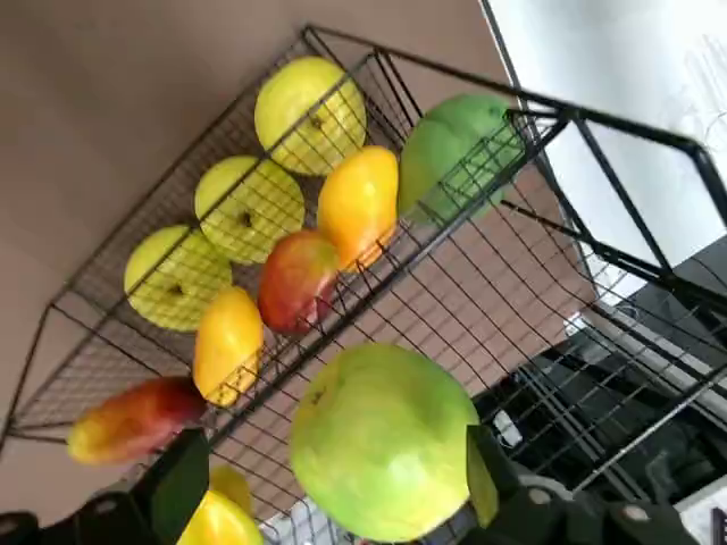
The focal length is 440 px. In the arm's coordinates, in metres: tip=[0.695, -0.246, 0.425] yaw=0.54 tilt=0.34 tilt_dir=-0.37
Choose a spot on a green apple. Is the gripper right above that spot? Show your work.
Green apple: at (381, 439)
Spot straight below the gripper: (297, 249)
Offset right in the image: about 0.018 m
Offset up in the image: about -0.017 m
Image right, in the arm's axes = (cos(yaw), sin(yaw)) = (cos(0.54), sin(0.54)) = (0.858, 0.514)
Image up, in the arm's axes = (-sin(yaw), cos(yaw)) = (-0.514, 0.858)
Move = offset right * image right + offset up * image up = 0.018 * (0.858, 0.514) + (-0.017) * (-0.514, 0.858) = (0.024, -0.005) m
Target = tip + move = (0.695, -0.246) + (0.024, -0.005) = (0.719, -0.251) m
Distance to move = sqrt(0.024^2 + (-0.005)^2) = 0.025 m
Lined up (within 0.02 m)? 0.025 >= 0.02, so no
